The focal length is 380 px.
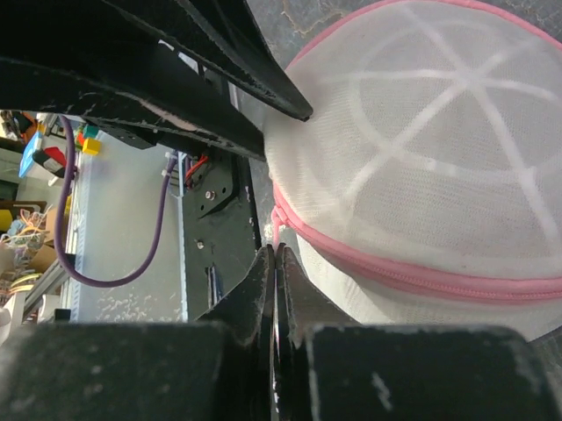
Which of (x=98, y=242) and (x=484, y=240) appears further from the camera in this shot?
(x=98, y=242)

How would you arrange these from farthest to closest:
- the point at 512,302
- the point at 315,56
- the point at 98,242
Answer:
the point at 98,242 > the point at 315,56 > the point at 512,302

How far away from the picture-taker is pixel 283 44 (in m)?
0.391

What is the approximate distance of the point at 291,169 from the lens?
0.507 ft

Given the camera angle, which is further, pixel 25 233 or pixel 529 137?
pixel 25 233

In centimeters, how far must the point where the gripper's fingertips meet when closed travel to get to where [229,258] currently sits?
22.7

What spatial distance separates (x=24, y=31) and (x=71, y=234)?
758 millimetres

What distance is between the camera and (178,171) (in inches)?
19.56

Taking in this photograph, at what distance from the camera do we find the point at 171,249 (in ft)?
1.503

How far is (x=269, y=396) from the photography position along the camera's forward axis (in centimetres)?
6.5

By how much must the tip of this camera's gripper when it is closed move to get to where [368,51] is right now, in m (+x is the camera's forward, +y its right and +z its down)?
(0.012, 0.039, -0.085)

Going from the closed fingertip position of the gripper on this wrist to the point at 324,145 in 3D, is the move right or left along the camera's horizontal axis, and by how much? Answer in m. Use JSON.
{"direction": "right", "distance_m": 0.019}

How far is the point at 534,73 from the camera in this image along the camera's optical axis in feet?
0.466

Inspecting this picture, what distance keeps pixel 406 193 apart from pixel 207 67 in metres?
0.084

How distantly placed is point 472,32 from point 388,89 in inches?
1.66

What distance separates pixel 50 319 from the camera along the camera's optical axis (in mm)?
659

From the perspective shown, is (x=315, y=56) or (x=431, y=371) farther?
(x=315, y=56)

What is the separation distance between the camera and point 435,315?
13.6 centimetres

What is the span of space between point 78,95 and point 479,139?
0.140m

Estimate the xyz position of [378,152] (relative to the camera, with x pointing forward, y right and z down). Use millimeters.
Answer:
(140, 36, -22)

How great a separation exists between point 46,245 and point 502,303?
9.774 ft

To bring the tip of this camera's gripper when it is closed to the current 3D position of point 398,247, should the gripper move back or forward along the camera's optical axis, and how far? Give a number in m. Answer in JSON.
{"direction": "back", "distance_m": 0.022}

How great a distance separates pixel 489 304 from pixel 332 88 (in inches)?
4.02

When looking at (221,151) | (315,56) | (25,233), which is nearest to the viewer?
(315,56)

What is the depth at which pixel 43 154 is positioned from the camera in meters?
0.814

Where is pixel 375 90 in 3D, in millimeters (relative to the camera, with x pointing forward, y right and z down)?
(151, 38, -48)

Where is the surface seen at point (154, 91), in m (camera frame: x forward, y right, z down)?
(0.143, -0.048, -0.045)
